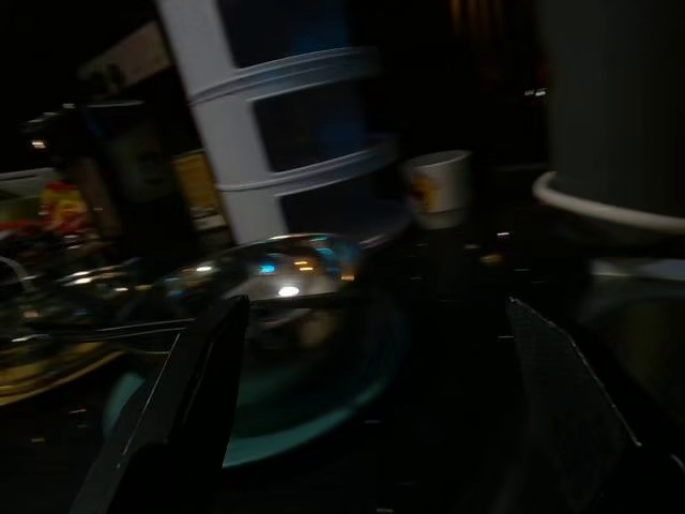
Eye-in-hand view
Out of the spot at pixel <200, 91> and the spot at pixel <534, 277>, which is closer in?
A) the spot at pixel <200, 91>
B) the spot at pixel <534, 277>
B

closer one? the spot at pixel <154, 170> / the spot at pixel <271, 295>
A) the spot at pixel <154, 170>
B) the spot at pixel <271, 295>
B

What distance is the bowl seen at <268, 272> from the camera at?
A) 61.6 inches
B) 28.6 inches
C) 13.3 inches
C

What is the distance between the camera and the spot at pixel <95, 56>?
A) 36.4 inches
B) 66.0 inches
A

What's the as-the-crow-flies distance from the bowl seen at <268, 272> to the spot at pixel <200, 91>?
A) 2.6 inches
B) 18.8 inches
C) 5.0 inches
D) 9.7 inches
D

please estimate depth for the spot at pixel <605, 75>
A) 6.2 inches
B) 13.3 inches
B

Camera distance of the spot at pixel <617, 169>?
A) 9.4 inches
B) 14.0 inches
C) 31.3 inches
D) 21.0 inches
B

